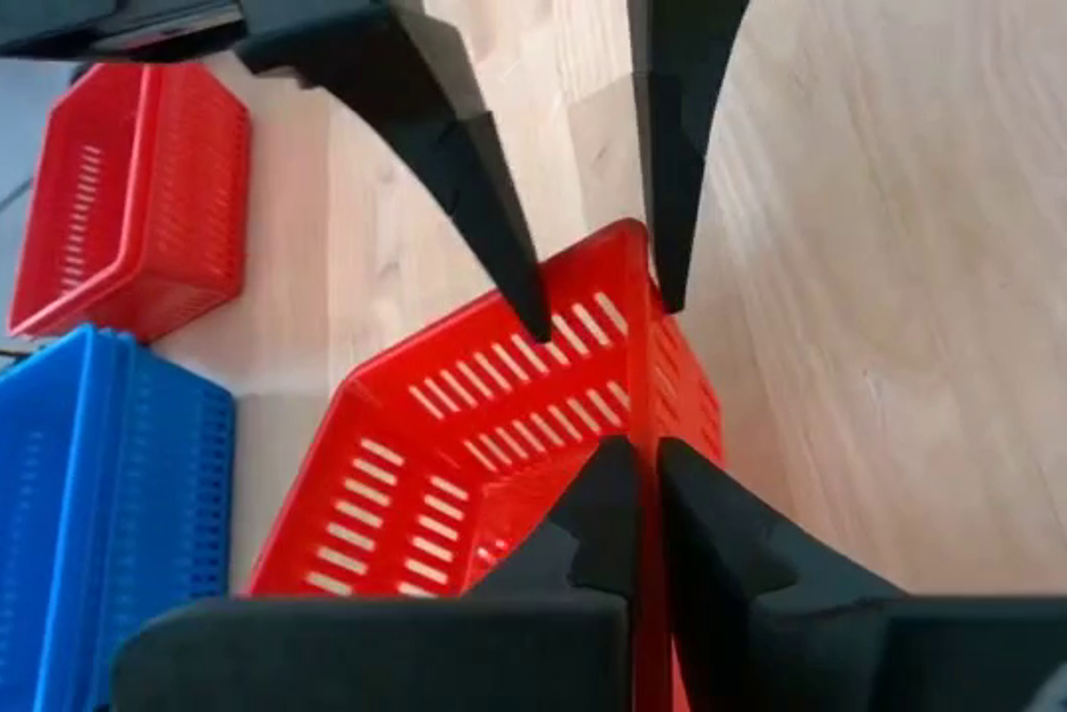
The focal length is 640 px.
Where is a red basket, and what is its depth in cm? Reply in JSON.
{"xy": [133, 256], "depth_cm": 29.4}
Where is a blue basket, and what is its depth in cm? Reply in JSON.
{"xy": [93, 487], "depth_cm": 24.8}
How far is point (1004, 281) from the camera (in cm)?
16.3
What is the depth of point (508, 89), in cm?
27.9
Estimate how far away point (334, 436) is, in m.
0.183
